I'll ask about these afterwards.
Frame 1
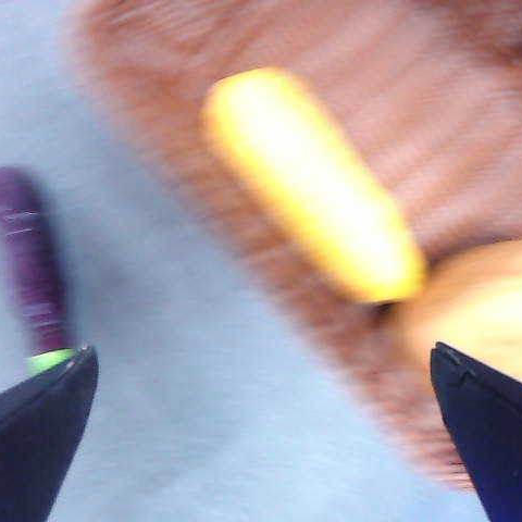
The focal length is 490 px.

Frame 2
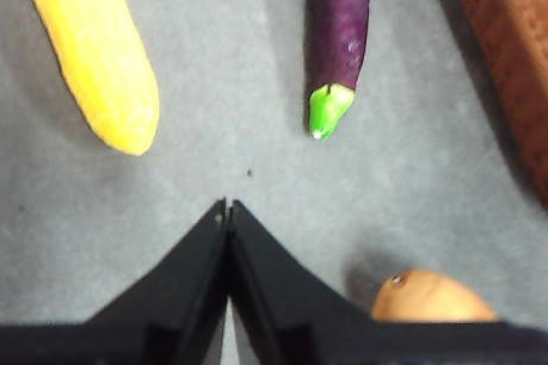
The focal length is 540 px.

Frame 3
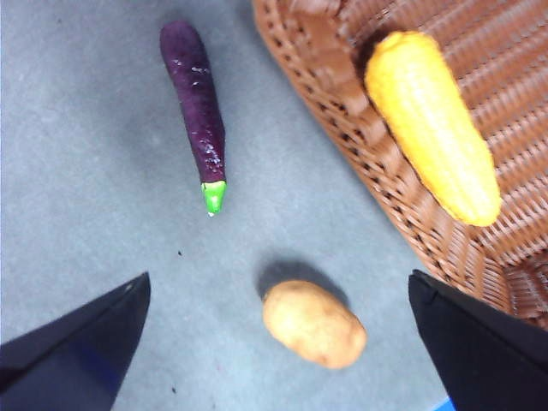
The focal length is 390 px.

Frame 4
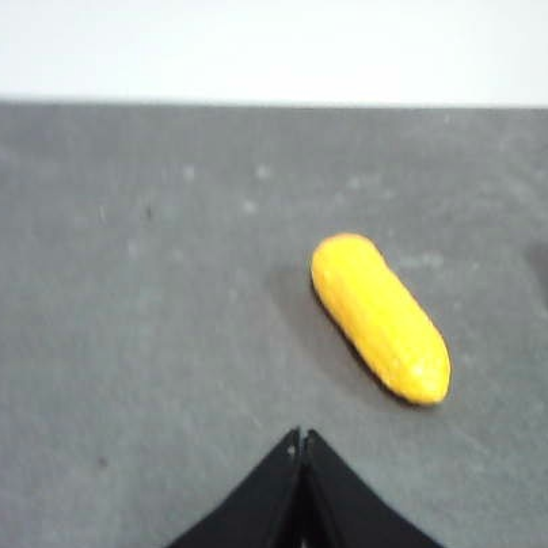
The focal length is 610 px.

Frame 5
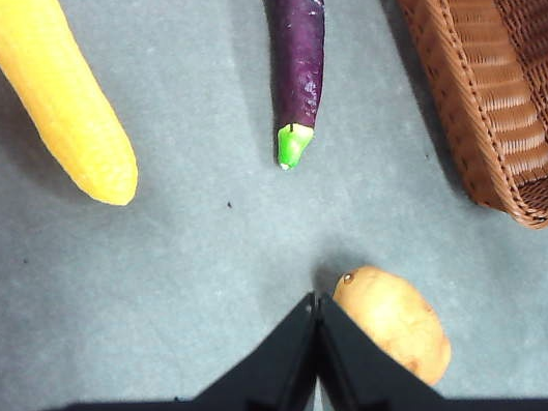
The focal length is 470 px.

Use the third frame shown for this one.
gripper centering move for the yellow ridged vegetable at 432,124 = right by 4.0 in and up by 1.2 in
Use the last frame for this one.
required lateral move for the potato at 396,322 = right
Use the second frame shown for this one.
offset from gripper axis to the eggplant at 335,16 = right by 2.6 in and up by 0.4 in
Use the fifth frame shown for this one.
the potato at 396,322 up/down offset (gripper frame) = down by 3.6 in
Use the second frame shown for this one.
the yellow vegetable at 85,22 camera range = 10.1 in
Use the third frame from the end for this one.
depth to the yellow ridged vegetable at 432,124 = 10.2 in
